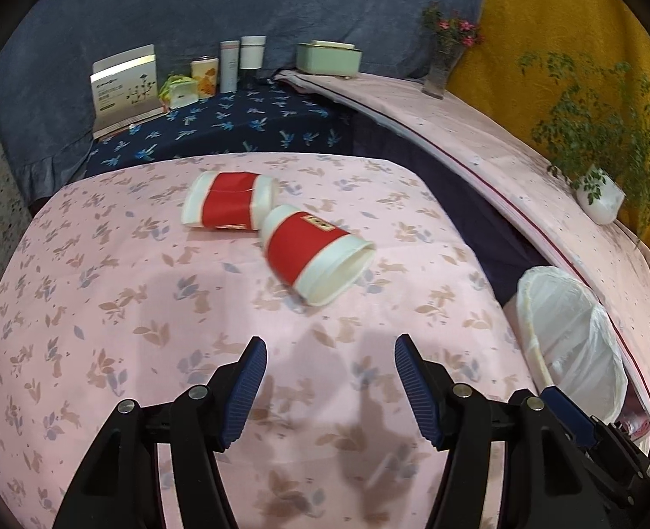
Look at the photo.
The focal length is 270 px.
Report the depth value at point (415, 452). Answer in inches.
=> 5.6 in
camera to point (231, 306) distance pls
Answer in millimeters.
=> 201 mm
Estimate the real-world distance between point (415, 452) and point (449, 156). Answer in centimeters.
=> 45.5 cm
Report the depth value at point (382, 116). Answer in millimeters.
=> 505 mm
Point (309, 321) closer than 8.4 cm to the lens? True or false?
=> False
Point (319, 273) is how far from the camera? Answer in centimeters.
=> 18.7 cm
